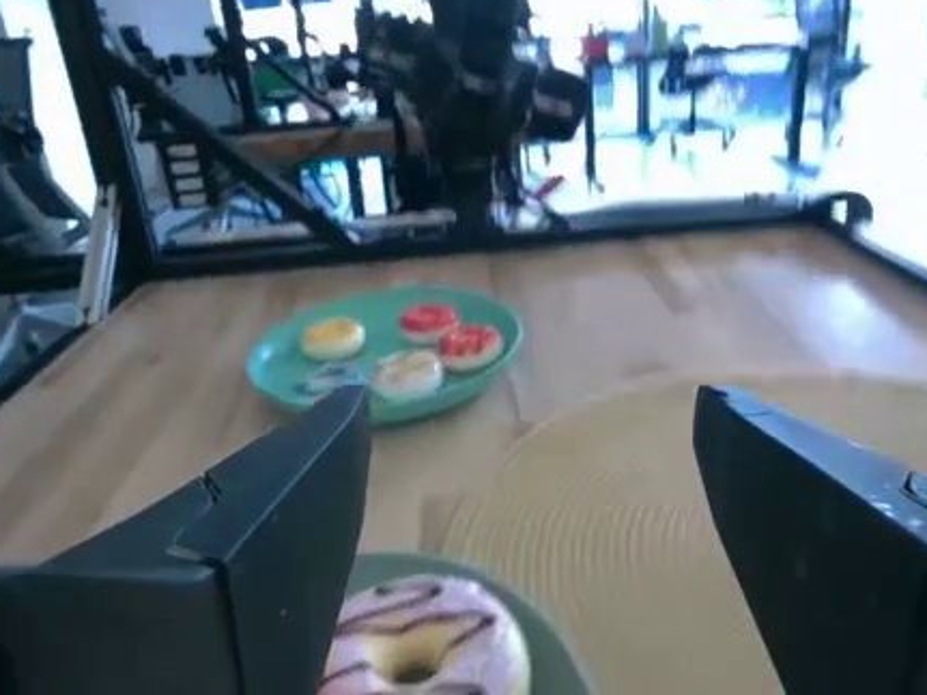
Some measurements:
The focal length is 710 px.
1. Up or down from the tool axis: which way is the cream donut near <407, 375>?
down
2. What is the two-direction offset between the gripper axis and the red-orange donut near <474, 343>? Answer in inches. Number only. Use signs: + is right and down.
[-1, 6]
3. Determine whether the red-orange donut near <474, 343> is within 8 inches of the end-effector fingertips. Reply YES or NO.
NO
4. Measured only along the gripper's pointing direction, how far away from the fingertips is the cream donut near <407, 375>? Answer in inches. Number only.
13
